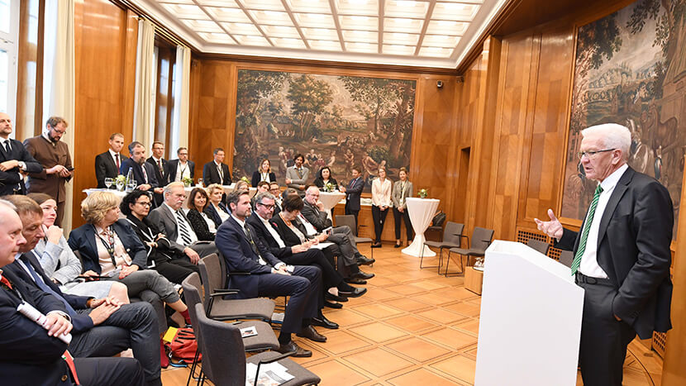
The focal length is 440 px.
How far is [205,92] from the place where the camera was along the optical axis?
12.1 metres

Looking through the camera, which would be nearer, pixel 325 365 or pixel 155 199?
pixel 325 365

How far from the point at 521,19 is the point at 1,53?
8.10m

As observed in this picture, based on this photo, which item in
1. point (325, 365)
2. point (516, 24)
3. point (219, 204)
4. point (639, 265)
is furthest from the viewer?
point (516, 24)

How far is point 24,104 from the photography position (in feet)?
21.4

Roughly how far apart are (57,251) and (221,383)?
1972 millimetres

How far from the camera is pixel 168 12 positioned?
30.9ft

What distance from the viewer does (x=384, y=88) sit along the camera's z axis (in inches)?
471

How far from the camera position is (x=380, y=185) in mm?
10984

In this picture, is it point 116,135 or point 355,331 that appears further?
point 116,135

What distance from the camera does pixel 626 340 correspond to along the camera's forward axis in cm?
239

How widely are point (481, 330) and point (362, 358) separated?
1.70m

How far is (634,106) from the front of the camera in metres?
5.61

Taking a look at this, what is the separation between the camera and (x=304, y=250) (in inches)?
202

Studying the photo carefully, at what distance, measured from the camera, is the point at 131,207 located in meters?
4.52

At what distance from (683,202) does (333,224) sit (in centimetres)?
681

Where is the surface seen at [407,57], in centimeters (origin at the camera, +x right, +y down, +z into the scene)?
(172, -360, 1165)

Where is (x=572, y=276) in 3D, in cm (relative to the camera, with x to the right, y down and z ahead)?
(139, 51, 265)

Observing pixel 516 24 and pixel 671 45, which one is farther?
pixel 516 24

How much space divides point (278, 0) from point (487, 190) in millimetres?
5496

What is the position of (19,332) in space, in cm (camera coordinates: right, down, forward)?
(-136, 59, 184)

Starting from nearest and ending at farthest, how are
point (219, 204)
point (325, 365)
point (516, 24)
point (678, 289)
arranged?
1. point (678, 289)
2. point (325, 365)
3. point (219, 204)
4. point (516, 24)

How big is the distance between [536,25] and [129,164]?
726cm
